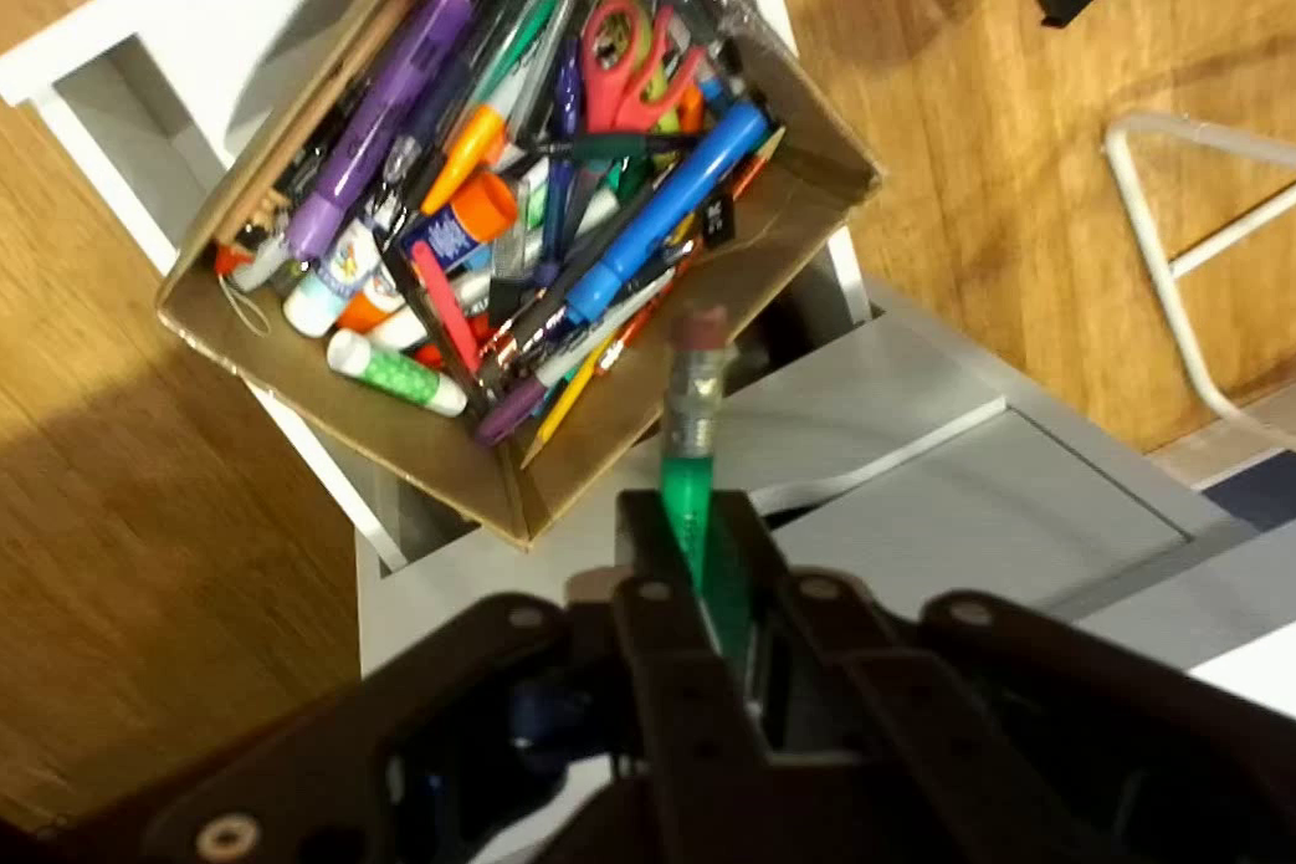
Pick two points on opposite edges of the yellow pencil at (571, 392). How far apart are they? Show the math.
Real size ≈ 7.9 cm
Edge pixels: (521, 466), (608, 339)
Size in pixels = sqrt((608 - 521)^2 + (466 - 339)^2) = 154 px
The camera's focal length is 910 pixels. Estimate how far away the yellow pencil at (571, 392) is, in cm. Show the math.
Distance = focal length * real size / size in pixels = 910 * 7.9 / 154 = 46.7 cm
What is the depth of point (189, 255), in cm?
34.4
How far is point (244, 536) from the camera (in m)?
1.063
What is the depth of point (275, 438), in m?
1.004
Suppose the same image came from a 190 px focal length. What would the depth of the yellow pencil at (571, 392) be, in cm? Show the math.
Distance = focal length * real size / size in pixels = 190 * 7.9 / 154 = 9.7 cm
